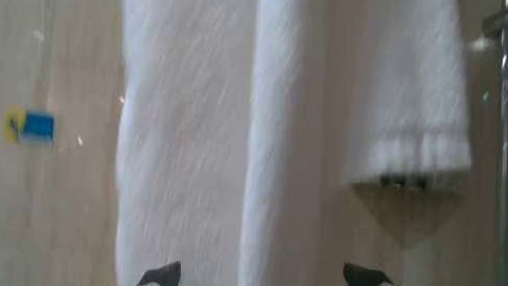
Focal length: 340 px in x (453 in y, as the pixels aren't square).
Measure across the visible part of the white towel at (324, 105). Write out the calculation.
Real size ≈ 22.2 cm
Opposite edges: (125, 105), (464, 105)
Size in pixels = 464 − 125 = 339 px
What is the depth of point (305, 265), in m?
0.22
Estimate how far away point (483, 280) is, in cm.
82.8
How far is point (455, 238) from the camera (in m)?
0.92
